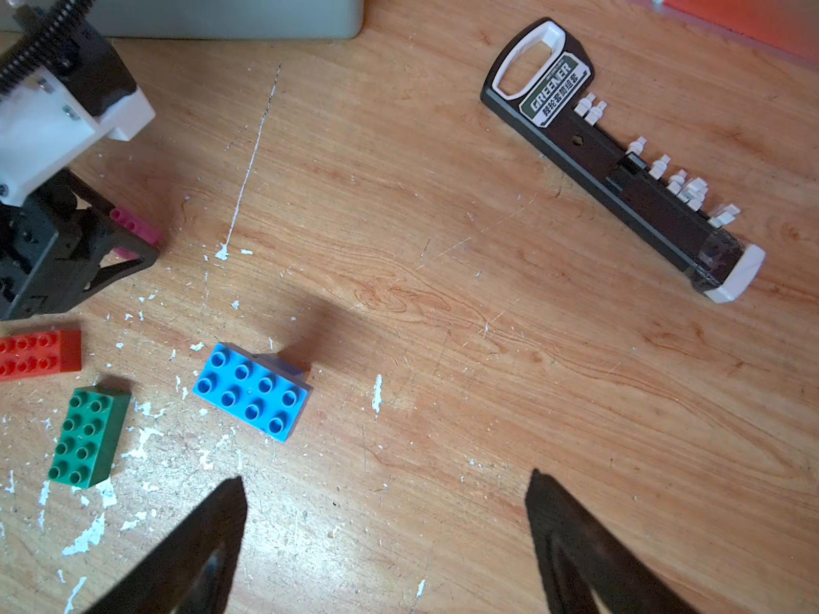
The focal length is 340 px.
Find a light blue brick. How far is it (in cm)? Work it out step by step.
Position in the image: (259, 389)
Edge pixels: (207, 360), (300, 412)
Span in the image = sqrt((300 - 207)**2 + (412 - 360)**2) = 107 px
Actual span ~ 6.2 cm
Distance from the camera = focal length * actual span / span in the image = 340 * 6.2 / 107 = 19.7 cm
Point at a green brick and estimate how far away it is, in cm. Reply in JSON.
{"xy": [98, 406], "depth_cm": 26.1}
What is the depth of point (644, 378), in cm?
28.6
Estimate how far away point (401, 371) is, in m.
0.28
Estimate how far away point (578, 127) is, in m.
0.30
